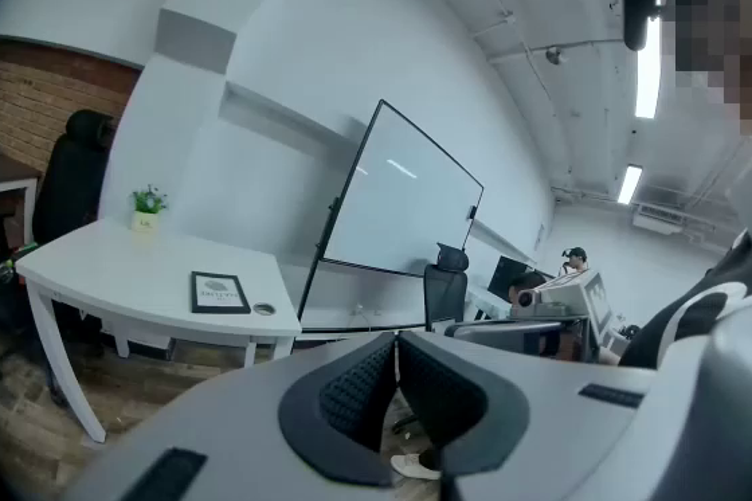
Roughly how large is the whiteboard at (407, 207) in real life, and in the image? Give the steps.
True span ≈ 89.6 cm
Opposite edges: (384, 271), (432, 140)
Apparent span = √((432 − 384)² + (271 − 140)²) = 140 px
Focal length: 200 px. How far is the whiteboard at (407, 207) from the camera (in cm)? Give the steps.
Distance = focal length × true span ÷ apparent span = 200 × 89.6 ÷ 140 = 128.0 cm
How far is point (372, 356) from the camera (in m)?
0.083
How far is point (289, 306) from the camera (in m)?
0.583
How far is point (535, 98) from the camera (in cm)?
186.3
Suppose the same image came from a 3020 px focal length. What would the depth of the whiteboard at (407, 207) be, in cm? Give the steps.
Distance = focal length × true span ÷ apparent span = 3020 × 89.6 ÷ 140 = 1932.8 cm
